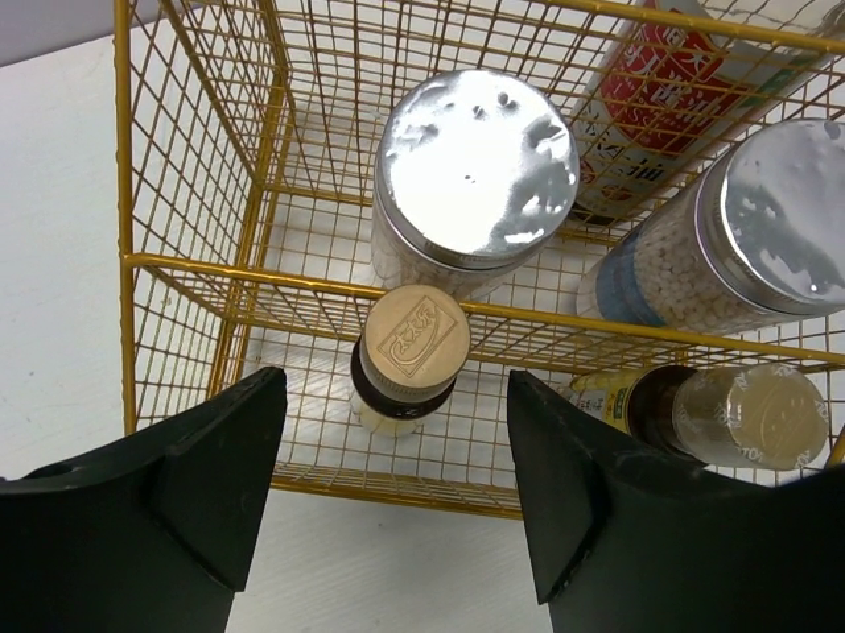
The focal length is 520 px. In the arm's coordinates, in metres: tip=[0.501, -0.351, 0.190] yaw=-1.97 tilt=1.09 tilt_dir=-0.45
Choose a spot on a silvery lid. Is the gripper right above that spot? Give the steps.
Silvery lid: pixel (477, 172)
Where the gripper would land: (393, 379)
Gap right in the picture ≈ 0.021 m
Gap up in the picture ≈ 0.056 m
Picture right, in the arm's axes = (cos(yaw), sin(yaw)) = (cos(-1.97), sin(-1.97)) = (-0.389, -0.921)
Picture up, in the arm's axes = (-sin(yaw), cos(yaw)) = (0.921, -0.389)
Move = gap right × picture right + gap up × picture up = 0.021 × (-0.389, -0.921) + 0.056 × (0.921, -0.389) = (0.043, -0.041) m
Target = tip + move = (0.501, -0.351) + (0.043, -0.041) = (0.544, -0.392) m
Length of the move = √(0.043² + (-0.041)²) = 0.059 m
Lined up (within 0.02 m)? 0.059 ≥ 0.02, so no
